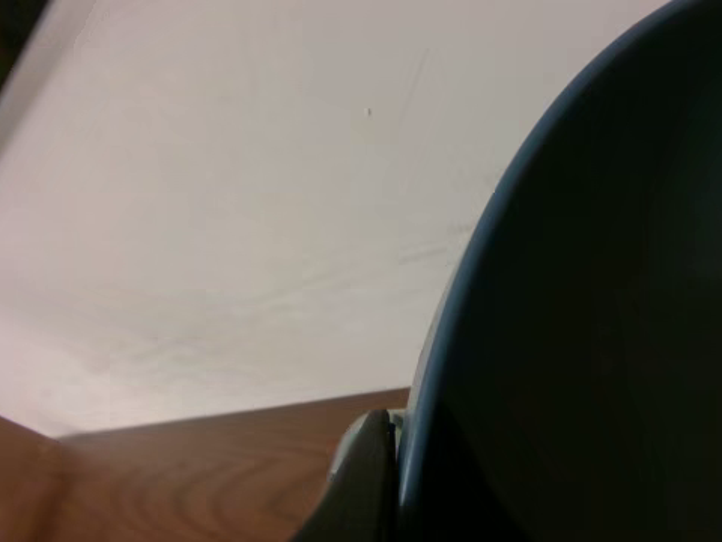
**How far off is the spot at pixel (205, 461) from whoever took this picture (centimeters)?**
63.0 cm.

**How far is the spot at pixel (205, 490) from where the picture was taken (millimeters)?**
Somewhere near 588 mm.

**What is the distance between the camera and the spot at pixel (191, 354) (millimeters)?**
Around 543 mm.

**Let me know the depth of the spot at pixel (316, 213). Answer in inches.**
12.2 in from the camera.

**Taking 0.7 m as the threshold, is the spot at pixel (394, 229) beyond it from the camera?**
no

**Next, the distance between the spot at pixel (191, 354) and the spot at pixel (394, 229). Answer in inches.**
~13.3 in

